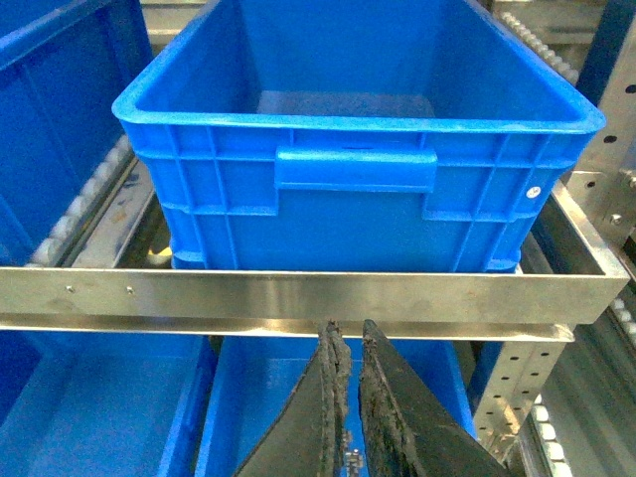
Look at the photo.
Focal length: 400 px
[INFO] closer to viewer pixel (184, 154) vs pixel (468, 332): pixel (184, 154)
[INFO] pixel (491, 138) compared to pixel (224, 233), nearer: pixel (491, 138)
[INFO] distance from camera to pixel (406, 106) (centimeters): 63
[INFO] pixel (247, 26) distance from lens (centimeters): 61
[INFO] sensor-to-pixel (48, 321) distance (centimeters): 40
